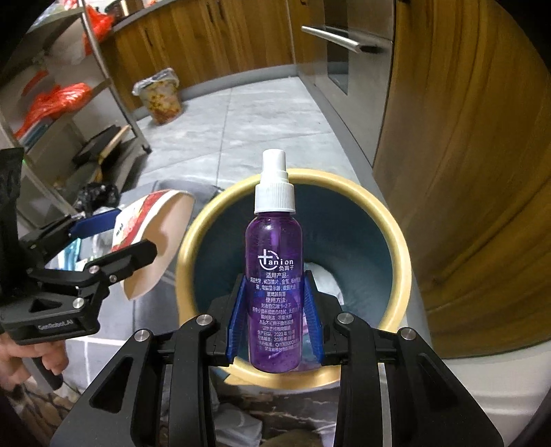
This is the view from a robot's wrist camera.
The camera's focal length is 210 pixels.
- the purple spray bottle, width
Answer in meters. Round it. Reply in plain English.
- The real width of the purple spray bottle is roughly 0.03 m.
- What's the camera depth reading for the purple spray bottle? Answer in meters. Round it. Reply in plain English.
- The purple spray bottle has a depth from the camera of 0.10 m.
